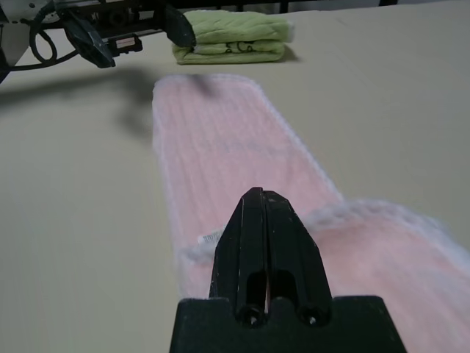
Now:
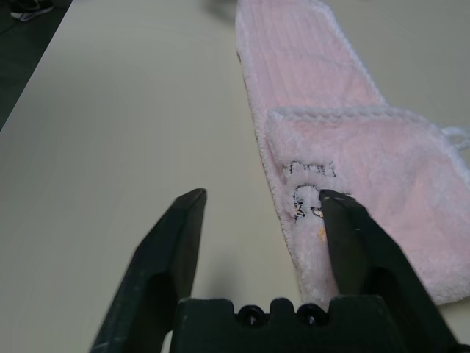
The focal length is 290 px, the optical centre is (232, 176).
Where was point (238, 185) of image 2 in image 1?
out of view
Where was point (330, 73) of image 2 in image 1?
[263, 164]
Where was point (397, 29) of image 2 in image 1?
[333, 87]
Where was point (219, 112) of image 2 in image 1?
[124, 253]
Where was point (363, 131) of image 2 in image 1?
hidden
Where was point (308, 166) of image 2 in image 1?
hidden
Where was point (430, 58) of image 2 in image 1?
[375, 113]
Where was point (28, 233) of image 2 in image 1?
out of view
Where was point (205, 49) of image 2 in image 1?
[114, 161]
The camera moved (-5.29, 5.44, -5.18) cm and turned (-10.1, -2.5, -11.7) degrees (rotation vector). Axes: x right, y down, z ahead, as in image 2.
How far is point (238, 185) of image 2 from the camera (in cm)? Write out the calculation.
Same point in image 1: out of view, so can't triangulate
Depth by eye ≈ 19.2 cm
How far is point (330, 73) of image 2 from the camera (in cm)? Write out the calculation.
Same point in image 1: (263, 164)
Lens distortion: small
Corrected for the turn = (263, 164) rotated by (10.1, 2.5, 11.7) degrees = (284, 120)
Disparity in y = 120 − 73 = 47 px
Pixels from centre = 120 − 176 = -56 px
Depth = (focal length × move down − pixels from centre × move ahead) ÷ disparity = (290 × 5.44 − (-56) × (-5.18)) ÷ 47 = (1577.6 − 290.08) ÷ 47 = 1287.52 ÷ 47 = 27.4 cm
